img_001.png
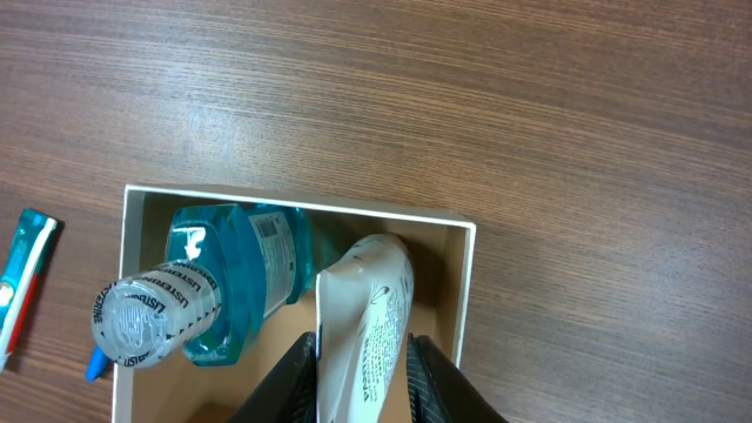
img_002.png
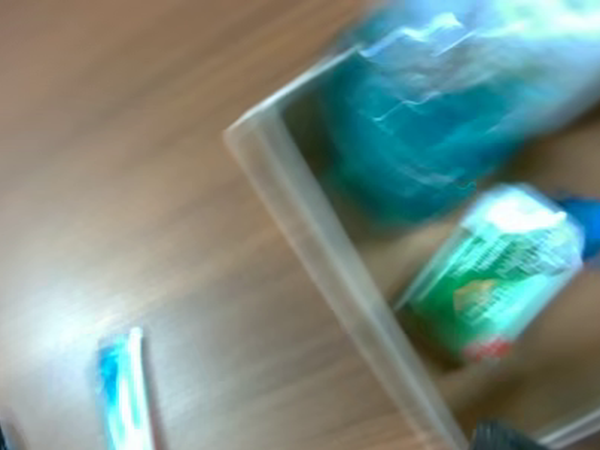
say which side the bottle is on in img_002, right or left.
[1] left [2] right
[2] right
